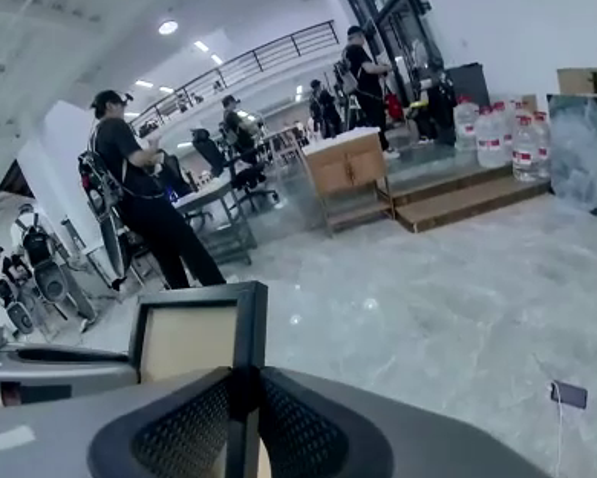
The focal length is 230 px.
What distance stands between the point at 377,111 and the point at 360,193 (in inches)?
45.07

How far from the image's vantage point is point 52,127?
193.4cm

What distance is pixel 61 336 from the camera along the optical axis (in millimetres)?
1970

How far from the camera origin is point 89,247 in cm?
207.4

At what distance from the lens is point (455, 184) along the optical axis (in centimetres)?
195.6

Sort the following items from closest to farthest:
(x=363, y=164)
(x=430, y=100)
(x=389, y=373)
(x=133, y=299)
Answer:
(x=389, y=373)
(x=363, y=164)
(x=133, y=299)
(x=430, y=100)

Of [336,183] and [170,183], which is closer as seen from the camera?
[336,183]

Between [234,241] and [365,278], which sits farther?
[234,241]

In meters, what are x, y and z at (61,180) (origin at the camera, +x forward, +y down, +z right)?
(2.040, -0.884, -3.020)

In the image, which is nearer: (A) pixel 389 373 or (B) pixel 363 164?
(A) pixel 389 373

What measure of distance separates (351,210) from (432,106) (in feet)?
6.930

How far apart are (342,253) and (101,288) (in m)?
3.059

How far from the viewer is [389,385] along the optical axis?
32.54 inches

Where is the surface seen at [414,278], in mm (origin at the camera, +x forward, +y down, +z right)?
(1349, 220, 695)

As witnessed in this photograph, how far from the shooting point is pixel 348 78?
2.491 m

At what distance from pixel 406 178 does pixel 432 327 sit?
1.668m

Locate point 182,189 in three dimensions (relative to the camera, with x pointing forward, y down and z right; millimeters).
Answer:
(2592, -642, -1393)

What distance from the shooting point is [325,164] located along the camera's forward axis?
72.65 inches

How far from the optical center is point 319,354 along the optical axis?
1062 millimetres

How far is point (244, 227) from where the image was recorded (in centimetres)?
241.2

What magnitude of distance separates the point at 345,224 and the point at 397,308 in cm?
122.9

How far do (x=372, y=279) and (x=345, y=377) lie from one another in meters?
0.684

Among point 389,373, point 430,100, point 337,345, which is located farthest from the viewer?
point 430,100
